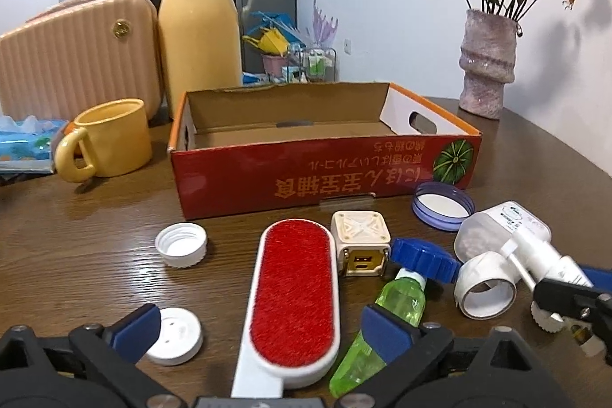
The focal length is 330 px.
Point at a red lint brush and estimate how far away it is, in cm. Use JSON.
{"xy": [294, 298], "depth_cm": 19.1}
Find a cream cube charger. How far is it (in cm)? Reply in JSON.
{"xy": [361, 249], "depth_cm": 22.5}
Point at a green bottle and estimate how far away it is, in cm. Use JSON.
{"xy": [406, 297], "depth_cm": 18.4}
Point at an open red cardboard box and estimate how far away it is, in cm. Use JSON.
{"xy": [321, 172], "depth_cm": 29.4}
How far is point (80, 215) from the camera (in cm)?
32.3
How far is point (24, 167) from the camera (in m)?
0.391
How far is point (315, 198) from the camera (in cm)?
31.3
